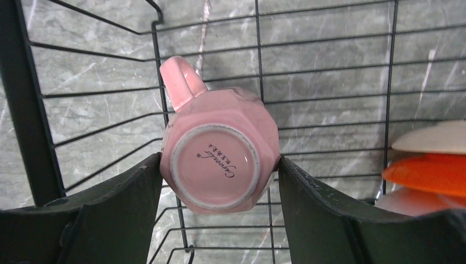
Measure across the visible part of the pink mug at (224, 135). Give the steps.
Physical size ≈ 6.4 cm
Opposite edges: (164, 135), (277, 135)
Size in the image = 277 − 164 = 113 px
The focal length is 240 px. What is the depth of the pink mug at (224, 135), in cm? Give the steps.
Depth = focal length × physical size ÷ size in the image = 240 × 6.4 ÷ 113 = 13.6 cm
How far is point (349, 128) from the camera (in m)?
0.25
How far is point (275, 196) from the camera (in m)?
0.27
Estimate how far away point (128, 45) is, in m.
0.25
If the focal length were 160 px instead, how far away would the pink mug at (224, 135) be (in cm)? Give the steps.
Depth = focal length × physical size ÷ size in the image = 160 × 6.4 ÷ 113 = 9.1 cm
